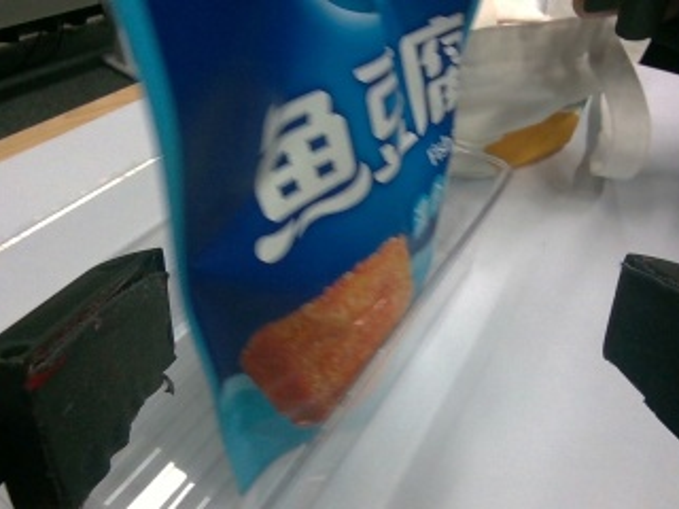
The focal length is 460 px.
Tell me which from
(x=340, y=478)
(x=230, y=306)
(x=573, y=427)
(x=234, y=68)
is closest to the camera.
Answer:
(x=234, y=68)

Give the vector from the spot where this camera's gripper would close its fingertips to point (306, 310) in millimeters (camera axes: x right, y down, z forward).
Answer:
(-21, 10, 31)

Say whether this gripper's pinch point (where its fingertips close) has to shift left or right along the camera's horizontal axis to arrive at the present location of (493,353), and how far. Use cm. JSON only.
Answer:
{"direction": "right", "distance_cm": 7.6}

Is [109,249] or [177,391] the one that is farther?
[109,249]

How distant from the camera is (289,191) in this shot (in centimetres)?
12.2

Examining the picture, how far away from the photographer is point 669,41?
26.0 cm

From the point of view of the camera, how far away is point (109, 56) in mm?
1829

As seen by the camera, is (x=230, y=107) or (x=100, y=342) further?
(x=230, y=107)

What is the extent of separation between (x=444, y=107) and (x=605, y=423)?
7.23 inches

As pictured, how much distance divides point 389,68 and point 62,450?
0.406 feet

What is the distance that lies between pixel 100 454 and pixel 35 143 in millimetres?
399

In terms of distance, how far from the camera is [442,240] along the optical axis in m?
0.320

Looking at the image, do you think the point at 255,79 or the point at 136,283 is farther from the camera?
the point at 255,79

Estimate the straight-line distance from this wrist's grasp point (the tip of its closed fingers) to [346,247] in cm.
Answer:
3.7

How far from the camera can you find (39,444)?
0.061 meters

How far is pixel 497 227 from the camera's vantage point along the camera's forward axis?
33.3cm

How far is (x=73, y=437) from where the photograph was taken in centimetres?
6.7

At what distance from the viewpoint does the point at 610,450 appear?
8.84 inches

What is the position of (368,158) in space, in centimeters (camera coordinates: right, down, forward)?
(0.9, -3.0, 14.1)

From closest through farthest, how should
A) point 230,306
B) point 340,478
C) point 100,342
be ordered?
point 100,342
point 230,306
point 340,478

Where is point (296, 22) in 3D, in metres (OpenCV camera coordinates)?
(-0.010, -0.053, 0.105)

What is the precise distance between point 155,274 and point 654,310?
88 mm

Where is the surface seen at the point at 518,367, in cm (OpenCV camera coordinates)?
(10.0, 6.3, 25.4)

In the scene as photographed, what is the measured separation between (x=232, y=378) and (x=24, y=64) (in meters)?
2.155

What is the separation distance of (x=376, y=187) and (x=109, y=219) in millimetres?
240

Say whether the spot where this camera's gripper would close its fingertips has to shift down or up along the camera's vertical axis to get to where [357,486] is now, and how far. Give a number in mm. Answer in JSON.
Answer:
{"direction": "down", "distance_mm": 97}

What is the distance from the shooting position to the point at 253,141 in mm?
107
